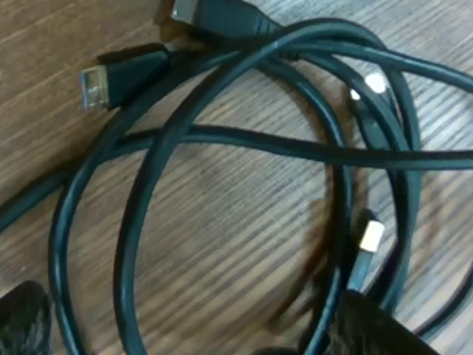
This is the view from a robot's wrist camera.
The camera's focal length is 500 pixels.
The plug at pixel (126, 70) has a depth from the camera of 5.6 in.
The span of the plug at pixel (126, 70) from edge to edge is 0.6 in.
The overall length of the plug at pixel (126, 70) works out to 1.0 in.
